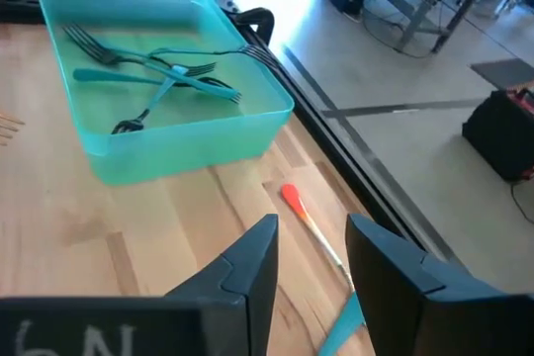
[request] From the wrist camera, does the teal handle at pixel x=345, y=321 show up left or right of the gripper?
[reply] right
[request] How far does the arm still need to advance before the fingertips are even with the red-handled fork at pixel x=306, y=220? Measure in centimetres. Leave out the unit.
[reply] 17.9
[request] what's the forward distance to the teal handle at pixel x=345, y=321 from the fingertips along the gripper's pointing direction
Measure in centimetres. Leave out the unit.
[reply] 10.1
